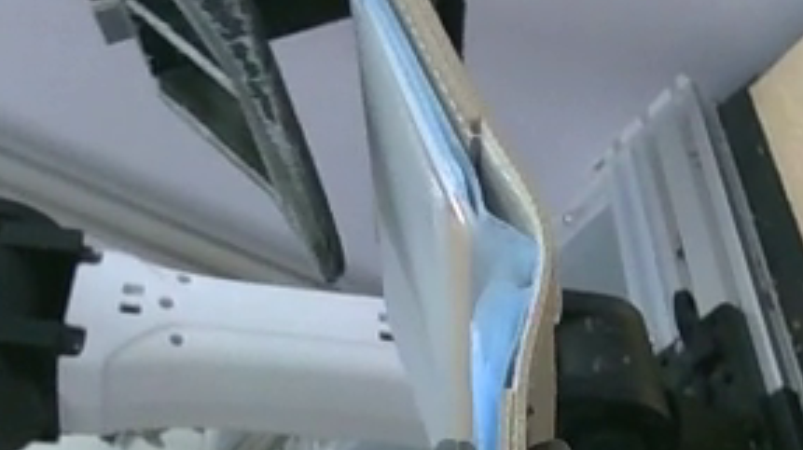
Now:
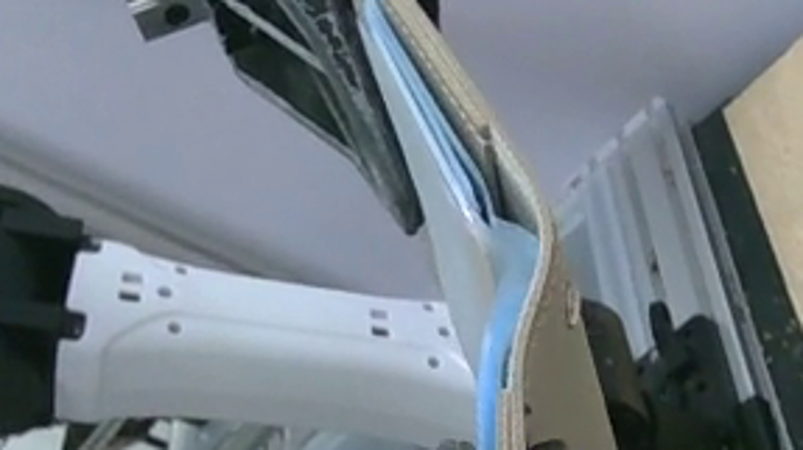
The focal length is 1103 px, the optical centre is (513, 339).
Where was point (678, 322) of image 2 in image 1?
[704, 311]
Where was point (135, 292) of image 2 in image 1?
[136, 304]
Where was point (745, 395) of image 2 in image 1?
[773, 387]
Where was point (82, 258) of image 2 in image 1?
[82, 270]
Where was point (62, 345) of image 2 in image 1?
[62, 361]
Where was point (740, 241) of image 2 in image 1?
[767, 226]
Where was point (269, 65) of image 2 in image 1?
moved
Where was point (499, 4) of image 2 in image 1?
out of view
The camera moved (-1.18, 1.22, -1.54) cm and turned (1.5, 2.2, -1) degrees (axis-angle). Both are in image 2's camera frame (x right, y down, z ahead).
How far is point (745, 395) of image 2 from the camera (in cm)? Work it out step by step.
Same point in image 1: (773, 387)
Lens distortion: small
Corrected for the turn = (773, 387) rotated by (-1.5, -2.2, 1) degrees = (728, 420)
Disparity in y = 420 − 395 = 25 px
Pixels from centre = 420 − 339 = 81 px
Depth = (focal length × move down − pixels from centre × move ahead) / disparity = (1103 × 1.22 − 81 × (-1.54)) / 25 = (1345.66 − (-124.74)) / 25 = 1470.4 / 25 = 58.8 cm
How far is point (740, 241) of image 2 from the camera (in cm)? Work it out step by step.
Same point in image 1: (767, 226)
Lens distortion: small
Corrected for the turn = (767, 226) rotated by (-1.5, -2.2, 1) degrees = (724, 260)
Disparity in y = 260 − 241 = 19 px
Pixels from centre = 260 − 339 = -79 px
Depth = (focal length × move down − pixels from centre × move ahead) / disparity = (1103 × 1.22 − (-79) × (-1.54)) / 19 = (1345.66 − 121.66) / 19 = 1224 / 19 = 64.4 cm
